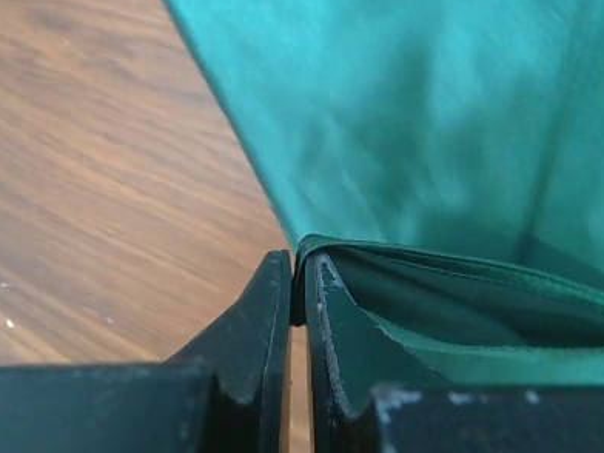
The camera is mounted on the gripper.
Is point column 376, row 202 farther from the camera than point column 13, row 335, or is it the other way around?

Point column 13, row 335 is further away.

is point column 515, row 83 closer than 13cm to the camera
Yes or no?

no

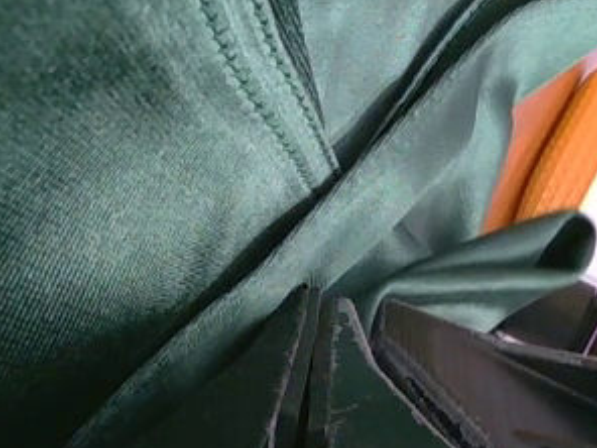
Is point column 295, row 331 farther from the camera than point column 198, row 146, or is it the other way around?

Point column 295, row 331 is further away.

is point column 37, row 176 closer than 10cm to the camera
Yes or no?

yes

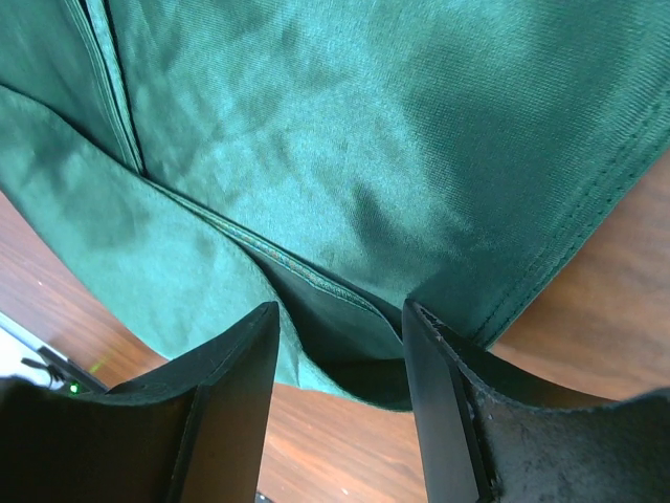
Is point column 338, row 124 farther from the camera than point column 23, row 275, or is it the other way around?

Point column 23, row 275 is further away.

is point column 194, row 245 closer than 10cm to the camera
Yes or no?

no

